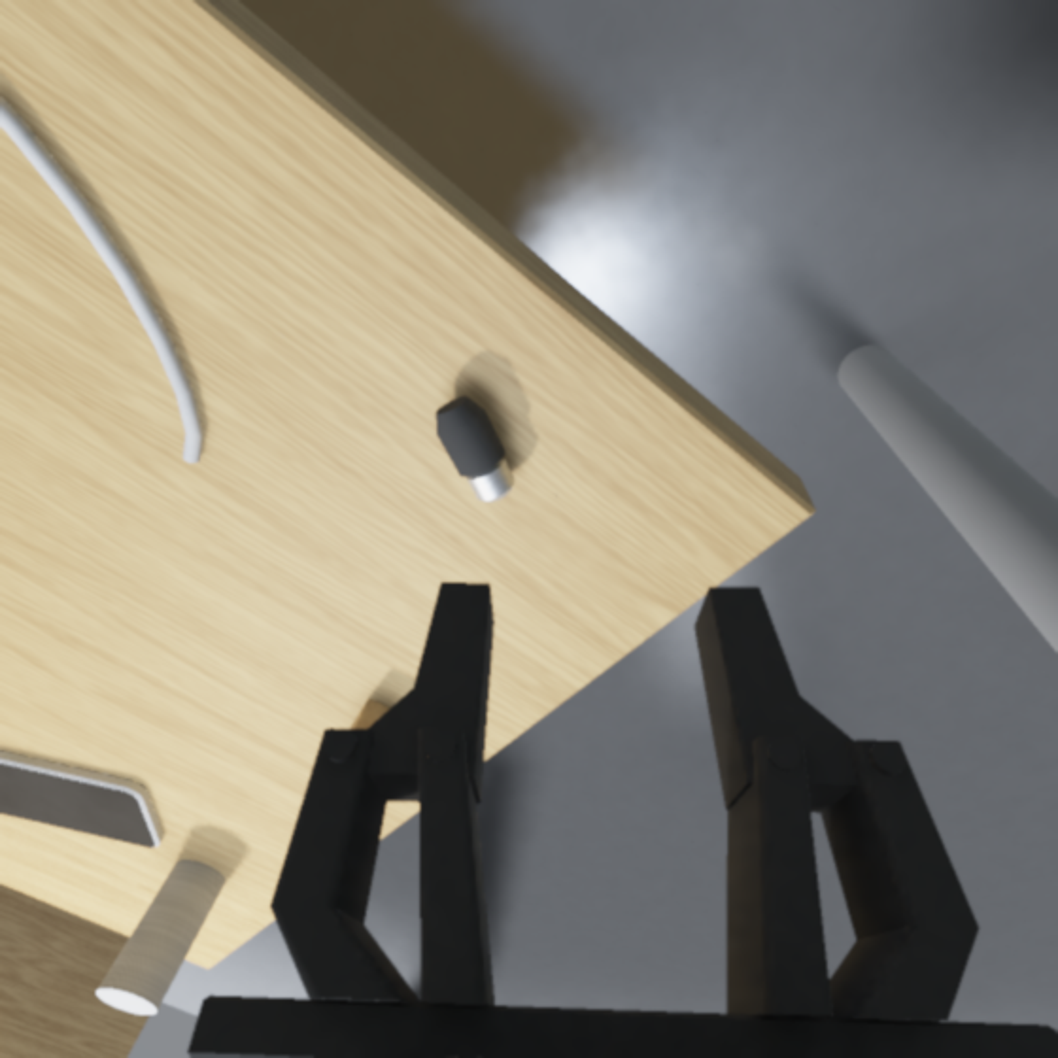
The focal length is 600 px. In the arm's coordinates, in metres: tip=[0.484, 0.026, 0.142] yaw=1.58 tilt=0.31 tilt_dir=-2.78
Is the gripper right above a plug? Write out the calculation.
Plug: pixel (475, 448)
Where the gripper would land: (611, 395)
Offset right in the picture ≈ -0.045 m
Offset up in the picture ≈ -0.015 m
Picture right, in the arm's axes = (cos(yaw), sin(yaw)) = (cos(1.58), sin(1.58)) = (-0.009, 1.000)
Picture up, in the arm's axes = (-sin(yaw), cos(yaw)) = (-1.000, -0.009)
Move = offset right · picture right + offset up · picture up = -0.045 · (-0.009, 1.000) + (-0.015) · (-1.000, -0.009) = (0.015, -0.045) m
New position = tip + move = (0.484, 0.026) + (0.015, -0.045) = (0.499, -0.019) m
Length of the move = √(0.015² + (-0.045)²) = 0.047 m
Lined up (within 0.02 m)? 0.047 ≥ 0.02, so no
